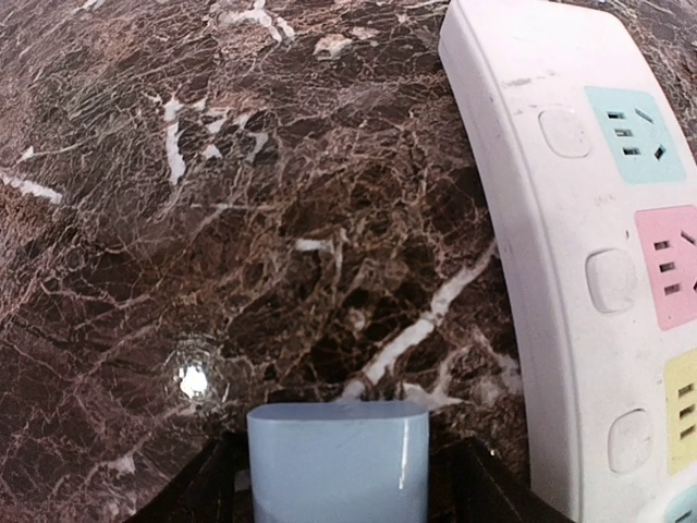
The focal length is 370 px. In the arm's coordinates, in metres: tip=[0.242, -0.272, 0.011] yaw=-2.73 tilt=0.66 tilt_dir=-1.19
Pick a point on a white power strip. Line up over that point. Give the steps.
White power strip: pixel (584, 157)
Spot straight below the gripper: (348, 461)
Offset right in the picture ≈ 0.065 m
Offset up in the picture ≈ 0.076 m
Picture right, in the arm's axes = (cos(yaw), sin(yaw)) = (cos(-2.73), sin(-2.73)) = (-0.916, -0.400)
Picture up, in the arm's axes = (-sin(yaw), cos(yaw)) = (0.400, -0.916)
Move = offset right × picture right + offset up × picture up = 0.065 × (-0.916, -0.400) + 0.076 × (0.400, -0.916) = (-0.029, -0.096) m
New position = tip + move = (0.242, -0.272) + (-0.029, -0.096) = (0.213, -0.368) m
Distance to move = √((-0.029)² + (-0.096)²) = 0.100 m
Already lined up (within 0.02 m)? 0.100 ≥ 0.02, so no
